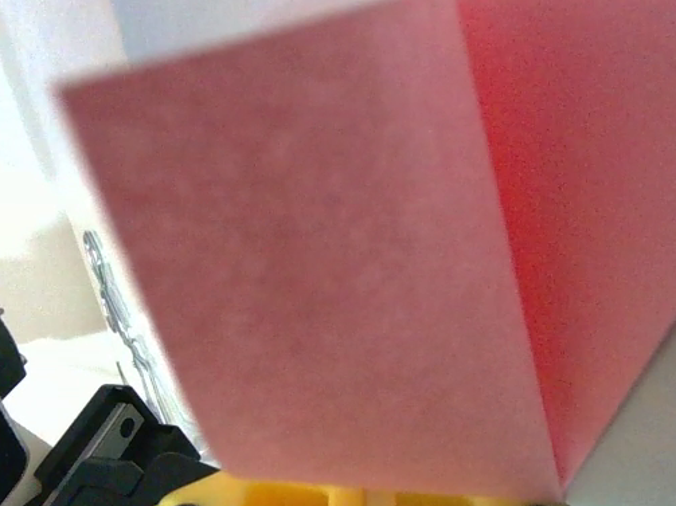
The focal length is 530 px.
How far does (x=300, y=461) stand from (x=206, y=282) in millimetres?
26

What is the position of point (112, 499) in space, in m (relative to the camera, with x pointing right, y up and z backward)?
(-0.060, -0.065, -0.140)

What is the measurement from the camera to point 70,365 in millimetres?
695

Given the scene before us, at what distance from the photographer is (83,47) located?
24.4 cm

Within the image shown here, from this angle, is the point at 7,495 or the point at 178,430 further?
the point at 178,430

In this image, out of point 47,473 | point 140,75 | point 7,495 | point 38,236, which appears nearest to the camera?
point 140,75

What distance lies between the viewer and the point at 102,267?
0.447 m

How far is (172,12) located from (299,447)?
11.0 cm

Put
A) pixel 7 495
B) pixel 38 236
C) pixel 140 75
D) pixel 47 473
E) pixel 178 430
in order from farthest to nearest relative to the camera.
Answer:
pixel 38 236
pixel 178 430
pixel 47 473
pixel 7 495
pixel 140 75

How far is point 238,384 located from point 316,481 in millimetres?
18

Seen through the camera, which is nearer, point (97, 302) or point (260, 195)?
point (260, 195)

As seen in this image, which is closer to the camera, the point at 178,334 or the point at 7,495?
the point at 178,334

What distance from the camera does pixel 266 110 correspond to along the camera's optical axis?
0.055m

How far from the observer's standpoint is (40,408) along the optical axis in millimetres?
684

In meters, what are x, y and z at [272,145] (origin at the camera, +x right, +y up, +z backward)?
(-0.007, 0.011, -0.056)

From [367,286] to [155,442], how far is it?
0.151m

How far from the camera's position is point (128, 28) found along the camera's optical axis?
0.168 m

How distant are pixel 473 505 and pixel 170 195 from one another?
0.054m

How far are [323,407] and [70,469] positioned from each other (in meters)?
0.126

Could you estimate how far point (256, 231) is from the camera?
5.8 centimetres

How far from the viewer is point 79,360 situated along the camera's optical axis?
70.0 centimetres

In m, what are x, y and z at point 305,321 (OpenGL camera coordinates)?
(-0.004, -0.008, -0.061)

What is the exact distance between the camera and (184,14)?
12.2 centimetres
